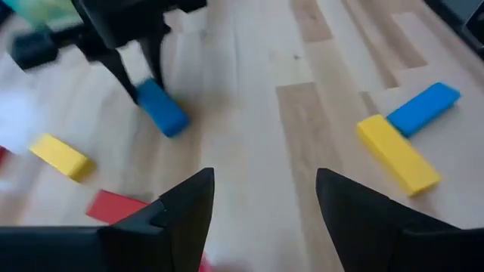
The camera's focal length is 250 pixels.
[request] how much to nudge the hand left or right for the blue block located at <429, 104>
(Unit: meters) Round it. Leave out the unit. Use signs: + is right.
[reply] +0.16
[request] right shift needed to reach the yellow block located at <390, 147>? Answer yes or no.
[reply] yes
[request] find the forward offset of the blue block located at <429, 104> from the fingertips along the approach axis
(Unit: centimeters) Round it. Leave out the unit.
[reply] 13
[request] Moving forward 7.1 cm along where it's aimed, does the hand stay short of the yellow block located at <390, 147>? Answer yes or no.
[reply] yes
